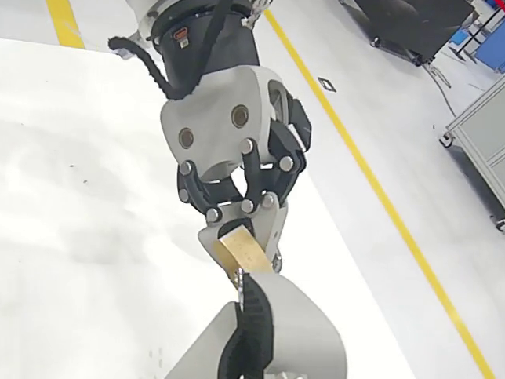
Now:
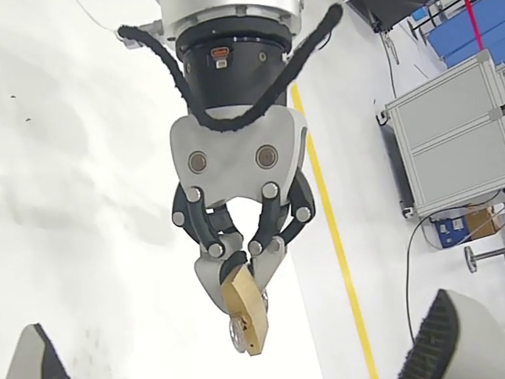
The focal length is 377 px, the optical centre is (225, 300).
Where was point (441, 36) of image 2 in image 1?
[489, 50]
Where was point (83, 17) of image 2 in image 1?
[123, 98]
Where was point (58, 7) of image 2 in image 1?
[102, 95]
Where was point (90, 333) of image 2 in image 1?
[154, 356]
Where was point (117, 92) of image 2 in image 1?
[159, 149]
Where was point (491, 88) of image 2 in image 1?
out of view
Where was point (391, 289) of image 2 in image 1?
out of view
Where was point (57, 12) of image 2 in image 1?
[101, 99]
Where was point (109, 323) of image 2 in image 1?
[172, 345]
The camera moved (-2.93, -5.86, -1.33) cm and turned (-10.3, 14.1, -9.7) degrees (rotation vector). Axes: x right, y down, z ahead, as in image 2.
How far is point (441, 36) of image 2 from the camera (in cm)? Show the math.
In image 1: (489, 50)
Lens distortion: too large to triangulate
Depth ≈ 520.3 cm
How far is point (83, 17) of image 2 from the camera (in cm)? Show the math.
In image 1: (123, 98)
Lens distortion: too large to triangulate
Depth ≈ 40.5 cm
